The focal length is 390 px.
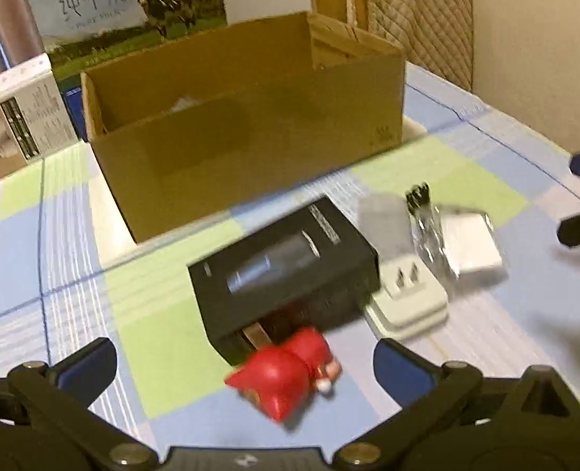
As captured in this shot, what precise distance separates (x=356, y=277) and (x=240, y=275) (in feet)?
0.260

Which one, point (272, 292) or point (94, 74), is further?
point (94, 74)

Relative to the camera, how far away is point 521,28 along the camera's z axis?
77.3 centimetres

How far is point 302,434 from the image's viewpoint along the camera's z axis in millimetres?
238

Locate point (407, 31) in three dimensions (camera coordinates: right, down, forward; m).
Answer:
(0.278, -0.463, 0.785)

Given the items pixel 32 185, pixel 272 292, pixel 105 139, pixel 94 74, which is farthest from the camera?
pixel 32 185

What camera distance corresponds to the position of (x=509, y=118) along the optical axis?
50.3 cm

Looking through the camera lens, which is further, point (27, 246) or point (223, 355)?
point (27, 246)

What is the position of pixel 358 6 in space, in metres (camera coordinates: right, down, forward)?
(0.162, -0.501, 0.749)

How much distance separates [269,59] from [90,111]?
27.9 cm

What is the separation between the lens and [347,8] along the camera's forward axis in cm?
76.1

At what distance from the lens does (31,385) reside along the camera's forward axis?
2.82 inches

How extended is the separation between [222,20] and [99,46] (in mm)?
181

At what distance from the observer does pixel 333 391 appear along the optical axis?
0.848 feet

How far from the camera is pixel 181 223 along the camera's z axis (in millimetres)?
387

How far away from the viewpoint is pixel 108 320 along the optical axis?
0.312 m

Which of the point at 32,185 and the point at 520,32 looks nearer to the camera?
the point at 32,185

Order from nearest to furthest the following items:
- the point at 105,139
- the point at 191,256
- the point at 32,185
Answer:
the point at 105,139, the point at 191,256, the point at 32,185

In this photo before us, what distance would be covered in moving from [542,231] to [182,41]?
475 millimetres

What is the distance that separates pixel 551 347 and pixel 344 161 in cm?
28.4

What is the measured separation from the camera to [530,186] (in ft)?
1.301

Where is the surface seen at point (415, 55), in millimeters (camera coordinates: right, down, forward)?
(306, -425, 832)

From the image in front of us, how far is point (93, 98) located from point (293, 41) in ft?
0.927
